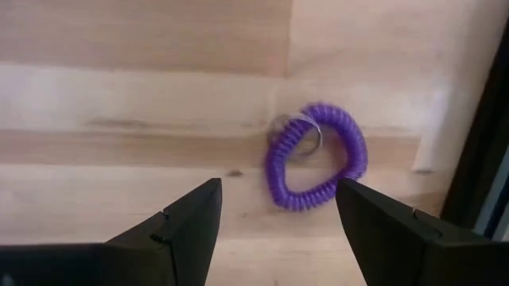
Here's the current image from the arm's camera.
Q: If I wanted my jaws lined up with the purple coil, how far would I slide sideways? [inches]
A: 0.9 inches to the right
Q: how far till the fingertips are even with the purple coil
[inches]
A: 1.0 inches
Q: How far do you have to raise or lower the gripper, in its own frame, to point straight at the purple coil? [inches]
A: 1.0 inches up
